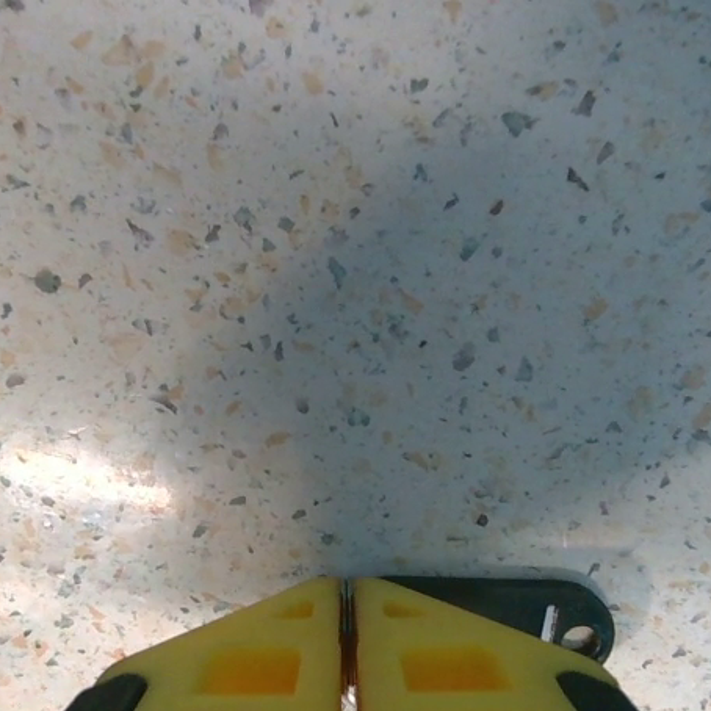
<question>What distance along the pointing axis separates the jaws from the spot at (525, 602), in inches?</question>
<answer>The spot at (525, 602) is 0.3 in ahead.</answer>
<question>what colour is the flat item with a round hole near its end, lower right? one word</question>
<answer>black</answer>
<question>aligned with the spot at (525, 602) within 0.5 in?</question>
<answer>no</answer>
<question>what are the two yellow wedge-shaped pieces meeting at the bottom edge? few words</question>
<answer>the gripper's fingers</answer>
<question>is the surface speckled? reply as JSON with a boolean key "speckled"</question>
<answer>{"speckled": true}</answer>
